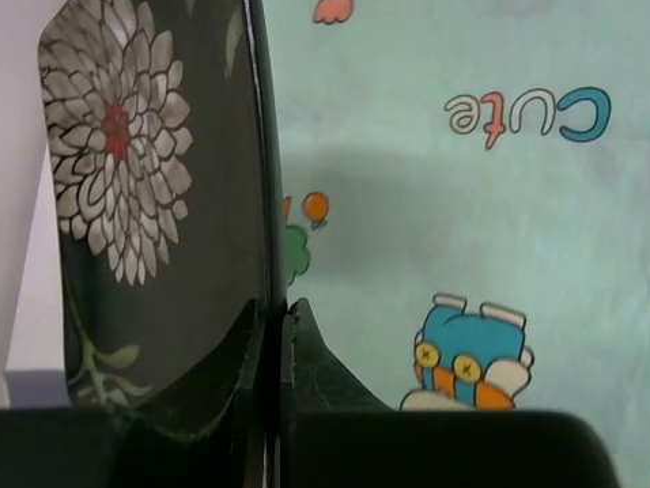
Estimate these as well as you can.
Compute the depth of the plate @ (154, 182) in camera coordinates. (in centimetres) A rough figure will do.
21cm
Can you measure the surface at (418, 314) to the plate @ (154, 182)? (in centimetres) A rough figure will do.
16cm
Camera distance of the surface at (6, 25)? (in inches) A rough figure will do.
25in
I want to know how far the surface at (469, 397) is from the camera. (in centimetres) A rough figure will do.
28cm
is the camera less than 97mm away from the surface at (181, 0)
nope
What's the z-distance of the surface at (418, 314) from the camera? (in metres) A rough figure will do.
0.30m
